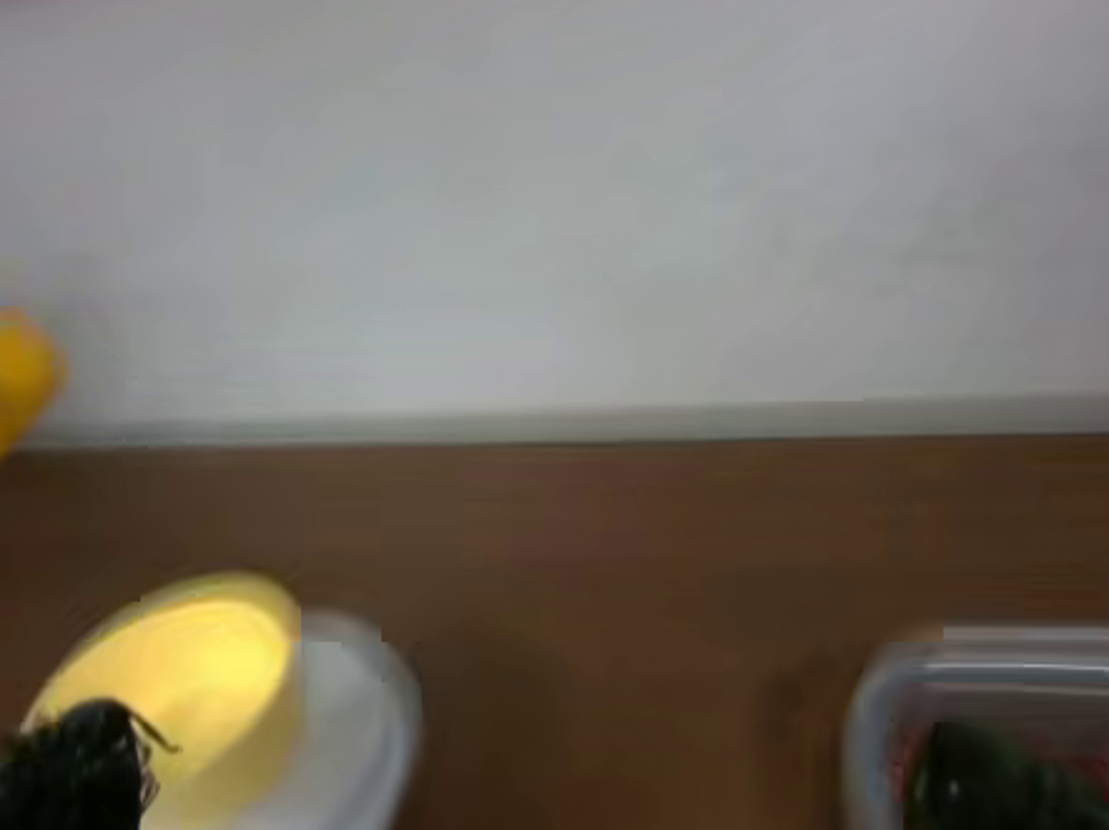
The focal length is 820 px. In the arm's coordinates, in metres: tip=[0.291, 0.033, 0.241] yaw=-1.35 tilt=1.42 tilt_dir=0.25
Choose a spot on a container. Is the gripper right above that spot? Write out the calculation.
Container: at (1080, 688)
Spot straight below the gripper: below the image
Gap right in the image ≈ 0.170 m
Gap up in the image ≈ 0.147 m
Image right, in the arm's axes = (cos(yaw), sin(yaw)) = (cos(-1.35), sin(-1.35)) = (0.219, -0.976)
Image up, in the arm's axes = (-sin(yaw), cos(yaw)) = (0.976, 0.219)
Move = gap right × image right + gap up × image up = 0.170 × (0.219, -0.976) + 0.147 × (0.976, 0.219) = (0.181, -0.134) m
Goal = tip + move = (0.291, 0.033) + (0.181, -0.134) = (0.472, -0.101) m
Length of the move = √(0.181² + (-0.134)²) = 0.225 m
Lined up (within 0.02 m)? 0.225 ≥ 0.02, so no
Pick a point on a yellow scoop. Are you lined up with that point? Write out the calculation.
Yellow scoop: at (186, 655)
Spot straight below the gripper: below the image
Gap right in the image ≈ -0.216 m
Gap up in the image ≈ 0.222 m
Image right, in the arm's axes = (cos(yaw), sin(yaw)) = (cos(-1.35), sin(-1.35)) = (0.219, -0.976)
Image up, in the arm's axes = (-sin(yaw), cos(yaw)) = (0.976, 0.219)
Move = gap right × image right + gap up × image up = -0.216 × (0.219, -0.976) + 0.222 × (0.976, 0.219) = (0.169, 0.259) m
Goal = tip + move = (0.291, 0.033) + (0.169, 0.259) = (0.460, 0.292) m
Length of the move = √(0.169² + 0.259²) = 0.309 m
Lined up (within 0.02 m)? 0.309 ≥ 0.02, so no
